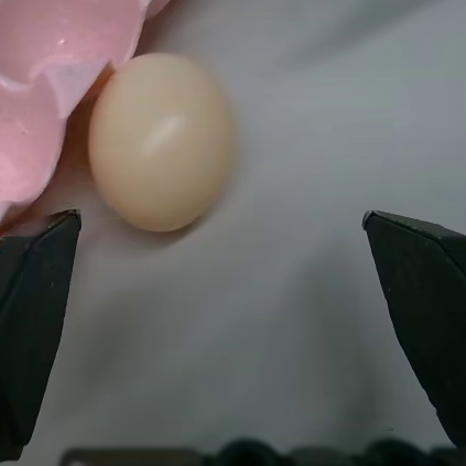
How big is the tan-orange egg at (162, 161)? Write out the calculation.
Physical span ≈ 4.7 cm
Edge pixels: (162, 54), (162, 230)
Apparent span = 230 − 54 = 176 px
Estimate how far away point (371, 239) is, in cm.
10.0
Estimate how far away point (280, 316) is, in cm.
10.8
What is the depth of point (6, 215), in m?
0.095
